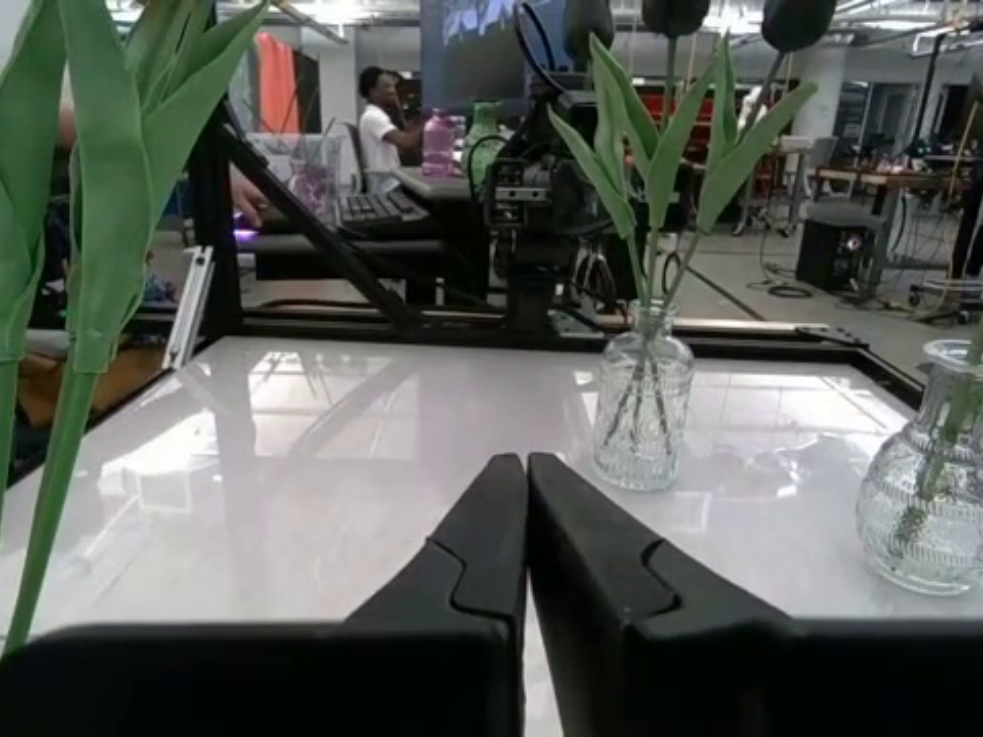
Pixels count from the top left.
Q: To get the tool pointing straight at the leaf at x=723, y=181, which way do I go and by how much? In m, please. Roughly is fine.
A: Right by 0.15 metres and up by 0.02 metres.
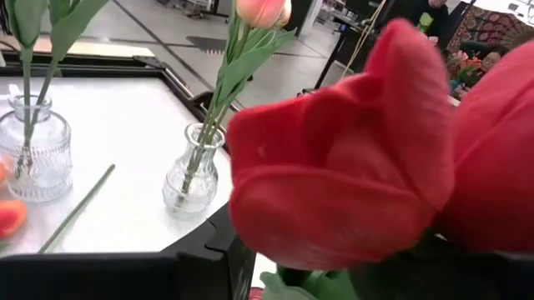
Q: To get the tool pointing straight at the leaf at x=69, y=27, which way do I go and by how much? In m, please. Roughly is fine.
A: Left by 0.19 metres and up by 0.07 metres.
